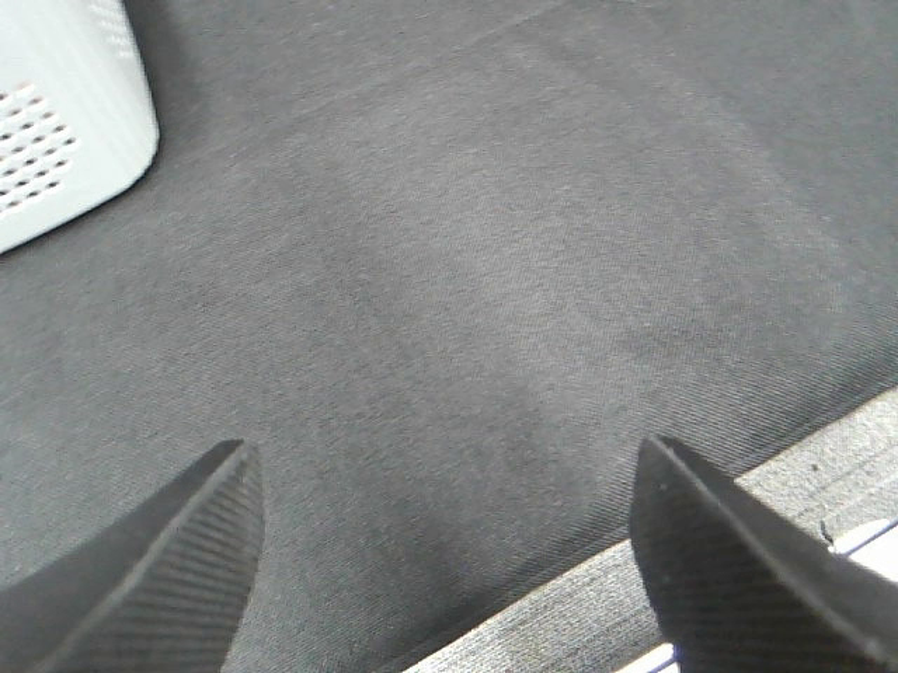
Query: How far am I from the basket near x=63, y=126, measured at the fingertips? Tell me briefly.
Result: Roughly 30.9 cm.
